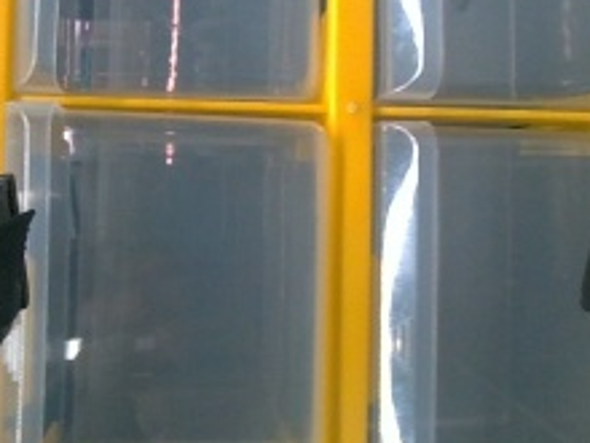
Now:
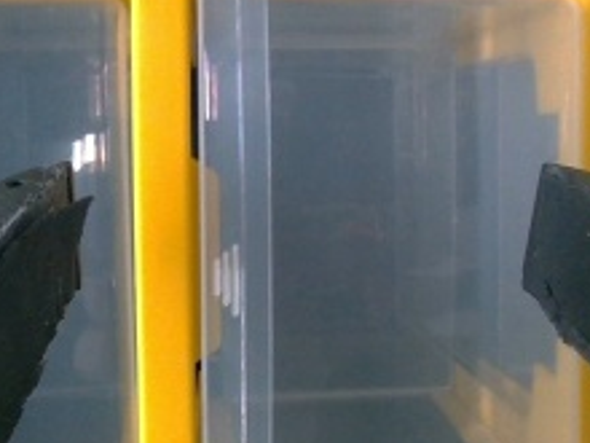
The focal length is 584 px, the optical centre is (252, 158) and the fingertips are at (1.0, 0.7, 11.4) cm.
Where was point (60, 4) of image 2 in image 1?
out of view
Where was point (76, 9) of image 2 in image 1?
out of view
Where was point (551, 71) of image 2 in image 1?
[307, 184]
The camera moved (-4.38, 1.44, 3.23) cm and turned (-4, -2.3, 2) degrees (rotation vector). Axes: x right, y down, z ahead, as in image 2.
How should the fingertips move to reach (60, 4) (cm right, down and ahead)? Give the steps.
In image 1: out of view, so can't triangulate
Depth ~ 12.8 cm
Right of the camera = (x - centre x) * depth / focal length = (60 - 252) * 12.8 / 584 = -4.2 cm
Down from the camera = (y - centre y) * depth / focal length = (4 - 158) * 12.8 / 584 = -3.4 cm
From the fingertips = (right, down, depth) - fingertips = (-4.2, -3.4, 12.8) - (1.0, 0.7, 11.4) = (-5.2, -4.1, 1.4) cm
Between the fingers? no
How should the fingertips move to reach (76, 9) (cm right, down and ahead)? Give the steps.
In image 1: out of view, so can't triangulate
Depth ~ 12.8 cm
Right of the camera = (x - centre x) * depth / focal length = (76 - 252) * 12.8 / 584 = -3.9 cm
Down from the camera = (y - centre y) * depth / focal length = (9 - 158) * 12.8 / 584 = -3.3 cm
From the fingertips = (right, down, depth) - fingertips = (-3.9, -3.3, 12.8) - (1.0, 0.7, 11.4) = (-4.9, -4.0, 1.4) cm
Between the fingers? no
